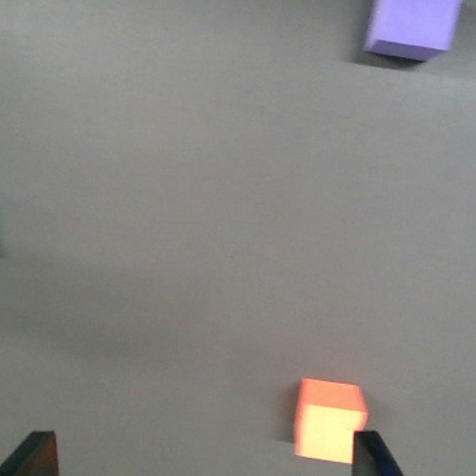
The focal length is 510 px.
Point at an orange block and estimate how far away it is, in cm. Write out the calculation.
Pixel: (333, 412)
Edge pixels: (325, 459), (336, 383)
Span in pixels = √((336 - 325)² + (459 - 383)²) = 77 px
Actual span ≈ 8.3 cm
Distance = focal length × actual span / span in pixels = 510 × 8.3 / 77 = 55.0 cm
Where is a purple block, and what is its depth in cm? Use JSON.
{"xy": [416, 8], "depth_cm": 43.2}
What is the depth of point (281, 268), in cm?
55.3
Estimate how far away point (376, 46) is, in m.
0.47
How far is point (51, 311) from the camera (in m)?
0.59
